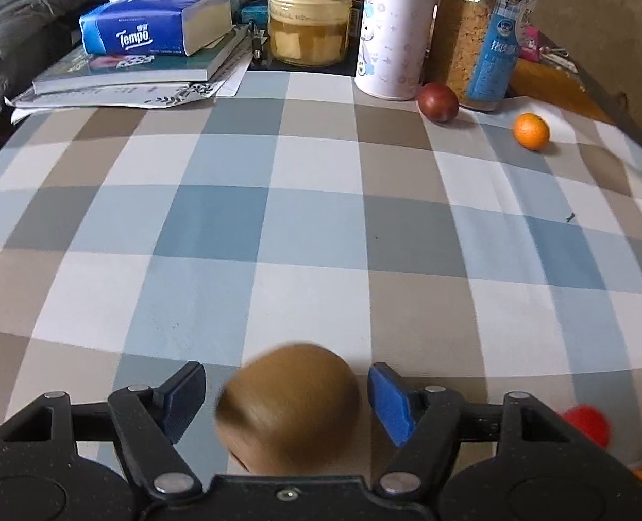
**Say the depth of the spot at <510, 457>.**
2.4 in

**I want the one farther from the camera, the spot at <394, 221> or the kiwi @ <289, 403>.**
The spot at <394, 221>

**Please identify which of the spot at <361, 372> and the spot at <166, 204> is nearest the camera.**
The spot at <361, 372>

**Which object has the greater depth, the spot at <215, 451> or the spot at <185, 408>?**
The spot at <215, 451>

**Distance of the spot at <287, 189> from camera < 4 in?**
No

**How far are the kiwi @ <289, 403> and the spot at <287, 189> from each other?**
6.5 in

